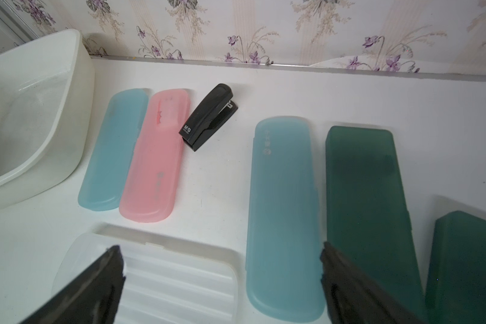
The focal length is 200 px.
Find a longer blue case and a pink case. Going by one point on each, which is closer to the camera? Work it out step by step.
Longer blue case: pixel (106, 172), depth ≈ 32.1 cm
Pink case: pixel (147, 201), depth ≈ 27.6 cm
Depths: 27.6 < 32.1
Closer to the camera: pink case
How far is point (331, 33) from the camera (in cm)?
33.7
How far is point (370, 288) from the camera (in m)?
0.068
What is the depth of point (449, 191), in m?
0.223
